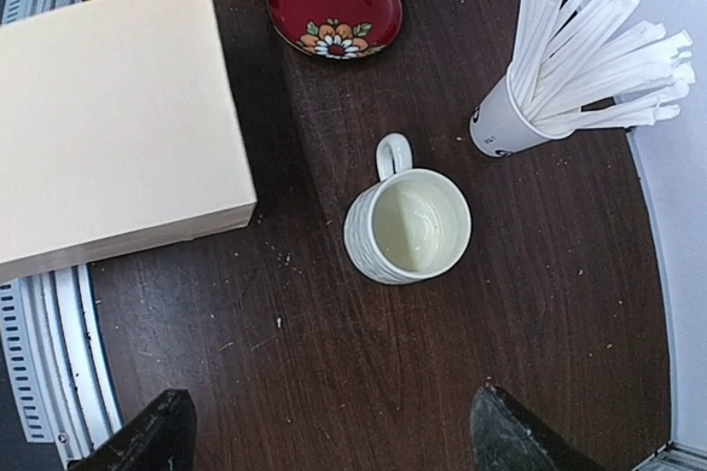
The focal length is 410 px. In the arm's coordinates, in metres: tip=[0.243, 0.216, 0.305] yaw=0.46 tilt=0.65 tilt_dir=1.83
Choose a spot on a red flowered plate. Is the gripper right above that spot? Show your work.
Red flowered plate: pixel (335, 6)
Spot straight below the gripper: (286, 322)
Offset right in the picture ≈ 0.052 m
Offset up in the picture ≈ 0.348 m
Picture right, in the arm's axes = (cos(yaw), sin(yaw)) = (cos(0.46), sin(0.46)) = (0.896, 0.444)
Picture up, in the arm's axes = (-sin(yaw), cos(yaw)) = (-0.444, 0.896)
Move = offset right × picture right + offset up × picture up = 0.052 × (0.896, 0.444) + 0.348 × (-0.444, 0.896) = (-0.108, 0.335) m
New position = tip + move = (0.243, 0.216) + (-0.108, 0.335) = (0.135, 0.551) m
Distance to move = √((-0.108)² + 0.335²) = 0.352 m
Lined up (within 0.02 m)? 0.352 ≥ 0.02, so no
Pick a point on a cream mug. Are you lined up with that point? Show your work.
Cream mug: pixel (407, 227)
Spot straight below the gripper: (286, 322)
Offset right in the picture ≈ 0.121 m
Offset up in the picture ≈ 0.092 m
Picture right, in the arm's axes = (cos(yaw), sin(yaw)) = (cos(0.46), sin(0.46)) = (0.896, 0.444)
Picture up, in the arm's axes = (-sin(yaw), cos(yaw)) = (-0.444, 0.896)
Move = offset right × picture right + offset up × picture up = 0.121 × (0.896, 0.444) + 0.092 × (-0.444, 0.896) = (0.068, 0.136) m
New position = tip + move = (0.243, 0.216) + (0.068, 0.136) = (0.311, 0.352) m
Distance to move = √(0.068² + 0.136²) = 0.152 m
Lined up (within 0.02 m)? 0.152 ≥ 0.02, so no
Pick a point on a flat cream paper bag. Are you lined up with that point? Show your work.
Flat cream paper bag: pixel (80, 128)
Spot straight below the gripper: (286, 322)
Offset right in the picture ≈ -0.157 m
Offset up in the picture ≈ 0.142 m
Picture right, in the arm's axes = (cos(yaw), sin(yaw)) = (cos(0.46), sin(0.46)) = (0.896, 0.444)
Picture up, in the arm's axes = (-sin(yaw), cos(yaw)) = (-0.444, 0.896)
Move = offset right × picture right + offset up × picture up = -0.157 × (0.896, 0.444) + 0.142 × (-0.444, 0.896) = (-0.204, 0.058) m
New position = tip + move = (0.243, 0.216) + (-0.204, 0.058) = (0.039, 0.274) m
Distance to move = √((-0.204)² + 0.058²) = 0.212 m
Lined up (within 0.02 m)? 0.212 ≥ 0.02, so no
